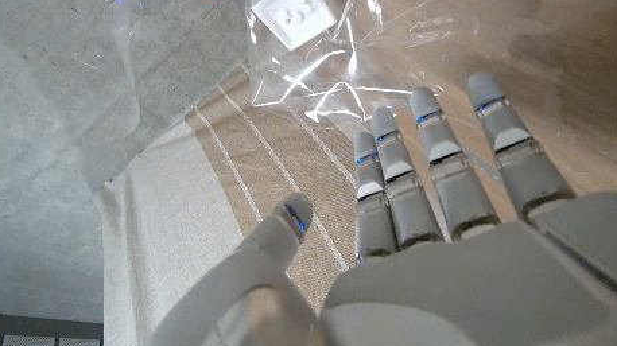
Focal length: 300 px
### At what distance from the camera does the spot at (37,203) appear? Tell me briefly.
About 1.088 m from the camera.

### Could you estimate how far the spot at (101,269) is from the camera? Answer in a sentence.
It's roughly 1.310 m from the lens.

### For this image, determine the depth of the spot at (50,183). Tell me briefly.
Around 1.075 m.

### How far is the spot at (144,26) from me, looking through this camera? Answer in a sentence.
It's 0.956 m away.

